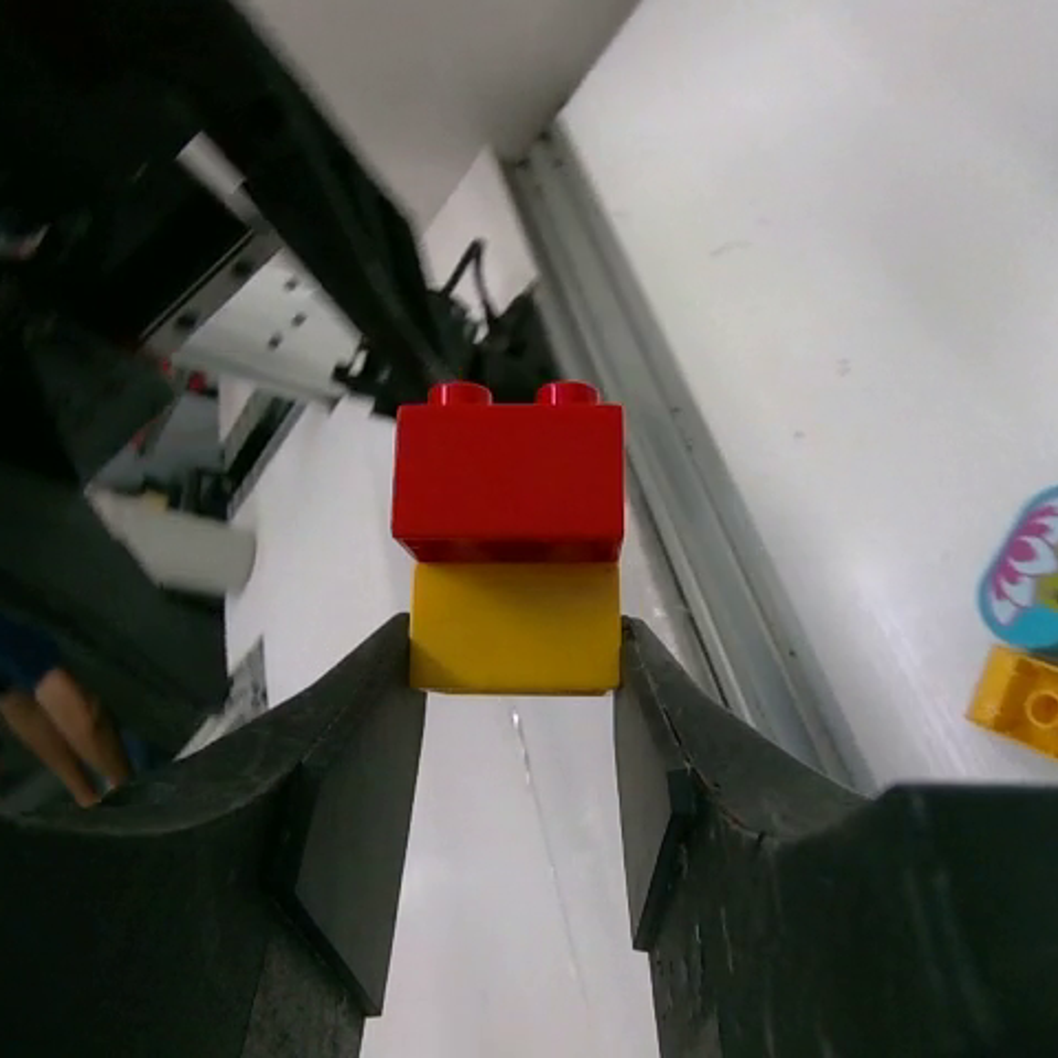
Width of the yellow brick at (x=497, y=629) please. 19 mm
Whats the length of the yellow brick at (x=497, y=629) 31 mm
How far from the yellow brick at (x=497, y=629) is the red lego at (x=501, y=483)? 24 mm
